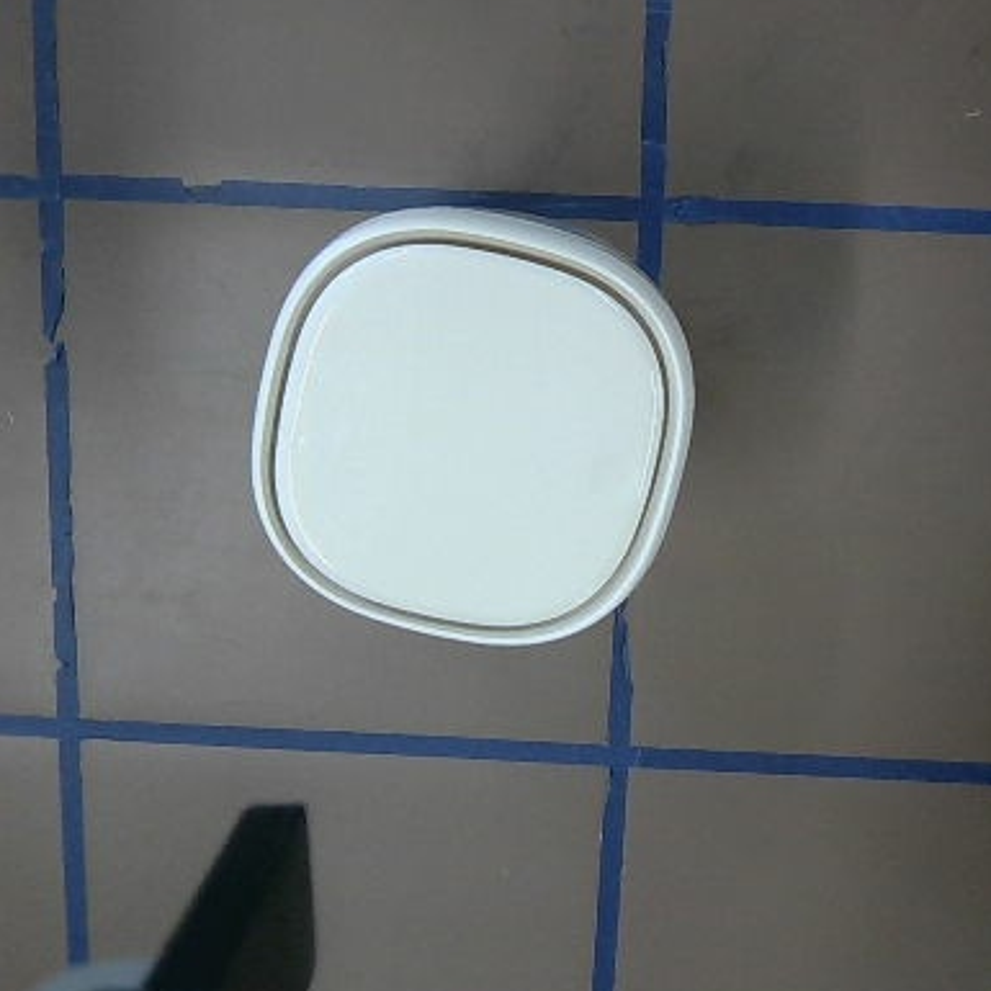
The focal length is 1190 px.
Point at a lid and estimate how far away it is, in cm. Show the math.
Pixel: (477, 397)
Endpoints: (263, 378), (677, 470)
Span in the image = sqrt((677 - 263)^2 + (470 - 378)^2) = 424 px
Actual span ≈ 12.8 cm
Depth = focal length * actual span / span in the image = 1190 * 12.8 / 424 = 35.9 cm
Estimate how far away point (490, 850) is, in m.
0.540
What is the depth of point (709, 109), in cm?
47.3
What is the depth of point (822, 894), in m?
0.541
